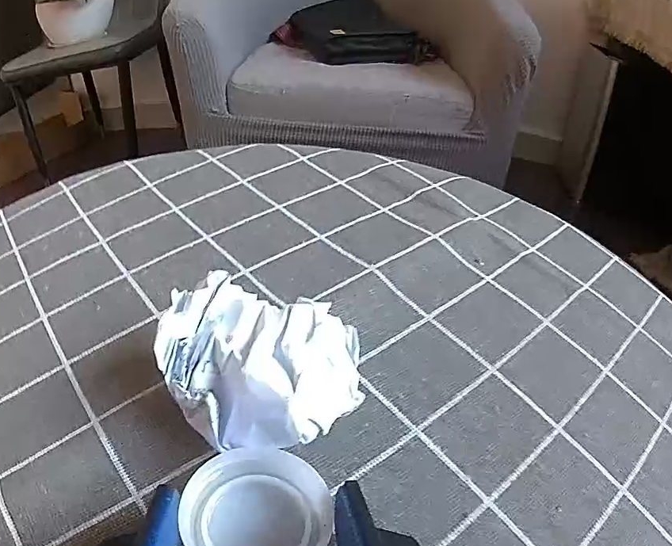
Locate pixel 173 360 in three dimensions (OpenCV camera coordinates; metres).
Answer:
(-0.044, 0.024, 0.126)

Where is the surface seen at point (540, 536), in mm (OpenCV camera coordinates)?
(64, 73, 119)

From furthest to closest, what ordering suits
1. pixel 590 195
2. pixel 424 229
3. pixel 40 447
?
1. pixel 590 195
2. pixel 424 229
3. pixel 40 447

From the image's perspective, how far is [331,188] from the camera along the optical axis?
25.8 cm

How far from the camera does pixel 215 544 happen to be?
10.9 centimetres

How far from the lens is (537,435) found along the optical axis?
147mm

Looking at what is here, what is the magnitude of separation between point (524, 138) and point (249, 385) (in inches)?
63.76

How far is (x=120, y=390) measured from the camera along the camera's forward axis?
151 mm

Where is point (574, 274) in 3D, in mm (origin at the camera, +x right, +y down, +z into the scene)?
(116, -4, 217)

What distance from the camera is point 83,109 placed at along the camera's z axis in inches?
59.05

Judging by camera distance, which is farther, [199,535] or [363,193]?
[363,193]

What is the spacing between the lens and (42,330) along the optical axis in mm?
170

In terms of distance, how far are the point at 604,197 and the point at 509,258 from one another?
4.318ft

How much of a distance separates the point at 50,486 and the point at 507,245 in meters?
0.218

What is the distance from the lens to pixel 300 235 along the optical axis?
22.3 centimetres

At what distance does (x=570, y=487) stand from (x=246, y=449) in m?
0.103

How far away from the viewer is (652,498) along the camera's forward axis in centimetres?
12.8

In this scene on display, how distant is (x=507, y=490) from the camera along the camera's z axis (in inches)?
5.16

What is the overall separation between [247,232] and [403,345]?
0.092 meters

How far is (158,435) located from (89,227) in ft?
0.443

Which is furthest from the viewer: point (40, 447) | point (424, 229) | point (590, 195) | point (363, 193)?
point (590, 195)

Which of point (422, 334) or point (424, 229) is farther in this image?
point (424, 229)

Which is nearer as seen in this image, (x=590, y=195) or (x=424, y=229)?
(x=424, y=229)
